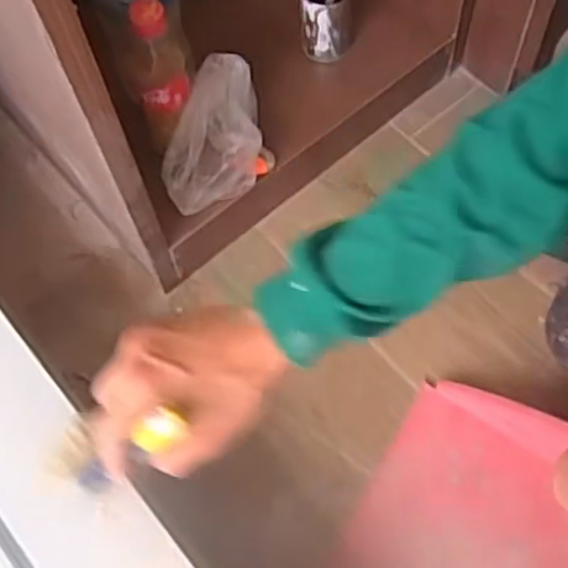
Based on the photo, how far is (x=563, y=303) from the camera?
70.6cm

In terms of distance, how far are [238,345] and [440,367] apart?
1.276 ft

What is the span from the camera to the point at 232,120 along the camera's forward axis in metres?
0.73

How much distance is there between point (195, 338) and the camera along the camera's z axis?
0.45 m

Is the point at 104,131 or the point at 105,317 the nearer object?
the point at 104,131

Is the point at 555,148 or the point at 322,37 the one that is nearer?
the point at 555,148

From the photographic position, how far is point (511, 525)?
0.66 m

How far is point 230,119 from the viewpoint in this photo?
0.73 metres

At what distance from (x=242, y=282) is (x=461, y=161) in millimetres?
456

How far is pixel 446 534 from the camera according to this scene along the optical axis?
0.67 m

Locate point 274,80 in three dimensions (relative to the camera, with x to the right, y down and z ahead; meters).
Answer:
(-0.010, -0.219, 0.832)

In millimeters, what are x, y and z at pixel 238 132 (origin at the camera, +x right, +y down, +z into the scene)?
(-43, -143, 735)

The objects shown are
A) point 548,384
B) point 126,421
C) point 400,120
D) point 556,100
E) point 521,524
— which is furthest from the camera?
point 400,120

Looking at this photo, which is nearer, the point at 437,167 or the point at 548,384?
the point at 437,167

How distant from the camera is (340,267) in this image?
0.42 m

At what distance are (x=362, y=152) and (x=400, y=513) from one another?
1.286ft

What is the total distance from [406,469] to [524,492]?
102 mm

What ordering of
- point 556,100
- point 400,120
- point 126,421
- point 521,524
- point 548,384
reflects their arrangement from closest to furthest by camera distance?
point 556,100
point 126,421
point 521,524
point 548,384
point 400,120

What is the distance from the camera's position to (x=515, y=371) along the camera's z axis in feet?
2.56

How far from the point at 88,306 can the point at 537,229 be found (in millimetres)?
534

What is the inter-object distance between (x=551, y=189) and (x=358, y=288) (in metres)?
0.11

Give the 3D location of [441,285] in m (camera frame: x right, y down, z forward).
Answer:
(0.086, 0.001, 0.426)

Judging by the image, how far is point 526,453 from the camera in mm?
673
